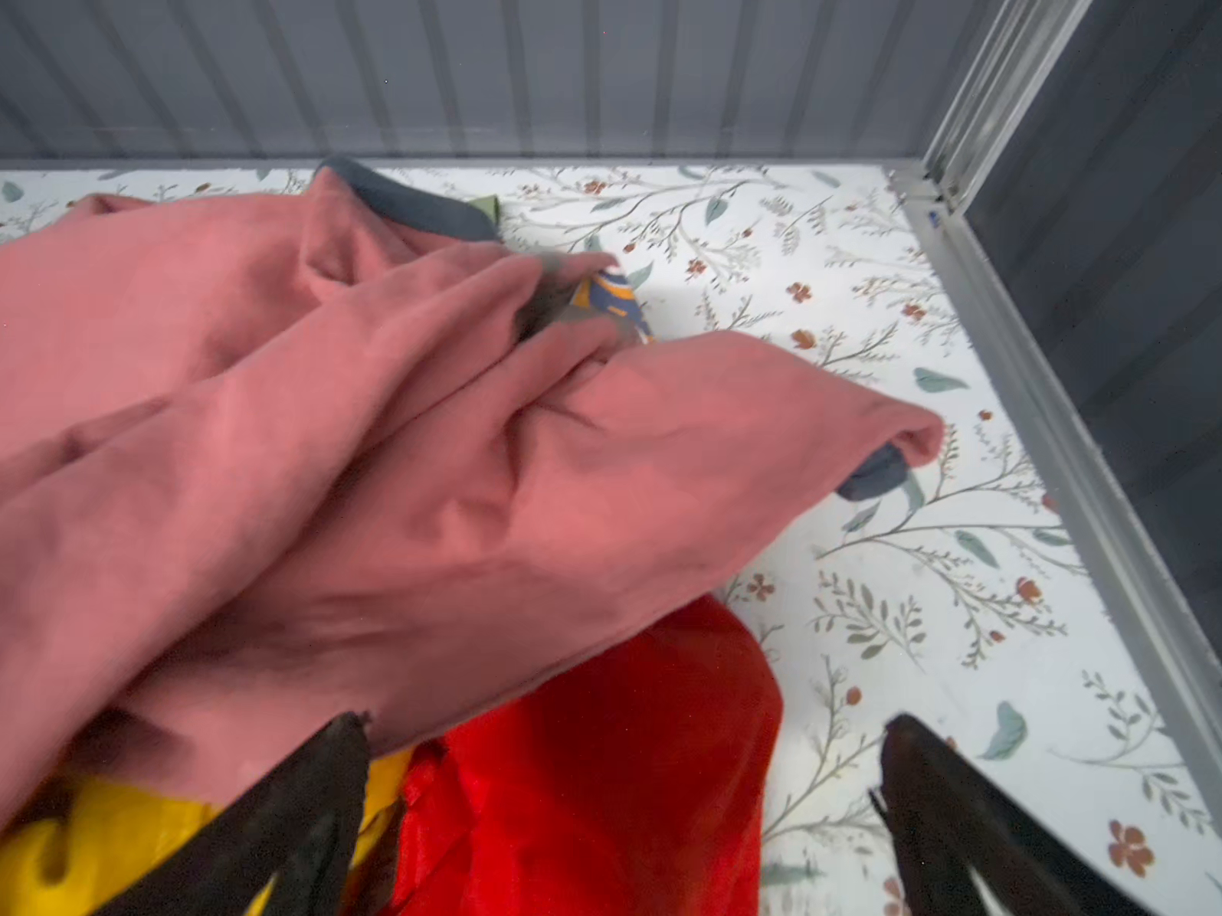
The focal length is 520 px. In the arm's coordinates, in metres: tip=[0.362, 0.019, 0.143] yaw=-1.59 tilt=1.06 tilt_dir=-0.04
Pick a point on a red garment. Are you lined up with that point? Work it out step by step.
Red garment: at (584, 806)
Spot straight below the gripper: (615, 769)
Offset right in the image ≈ -0.009 m
Offset up in the image ≈ -0.008 m
Image right, in the arm's axes = (cos(yaw), sin(yaw)) = (cos(-1.59), sin(-1.59)) = (-0.019, -1.000)
Image up, in the arm's axes = (-sin(yaw), cos(yaw)) = (1.000, -0.019)
Move = offset right * image right + offset up * image up = -0.009 * (-0.019, -1.000) + (-0.008) * (1.000, -0.019) = (-0.008, 0.009) m
New position = tip + move = (0.362, 0.019) + (-0.008, 0.009) = (0.354, 0.028) m
Distance to move = sqrt((-0.008)^2 + 0.009^2) = 0.012 m
Lined up (within 0.02 m)? 0.012 < 0.02, so yes
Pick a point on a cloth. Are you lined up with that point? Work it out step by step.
Cloth: at (446, 480)
Spot straight below the gripper: (615, 769)
Offset right in the image ≈ -0.046 m
Offset up in the image ≈ 0.059 m
Image right, in the arm's axes = (cos(yaw), sin(yaw)) = (cos(-1.59), sin(-1.59)) = (-0.019, -1.000)
Image up, in the arm's axes = (-sin(yaw), cos(yaw)) = (1.000, -0.019)
Move = offset right * image right + offset up * image up = -0.046 * (-0.019, -1.000) + 0.059 * (1.000, -0.019) = (0.060, 0.045) m
New position = tip + move = (0.362, 0.019) + (0.060, 0.045) = (0.422, 0.064) m
Distance to move = sqrt(0.060^2 + 0.045^2) = 0.075 m
Lined up (within 0.02 m)? 0.075 >= 0.02, so no
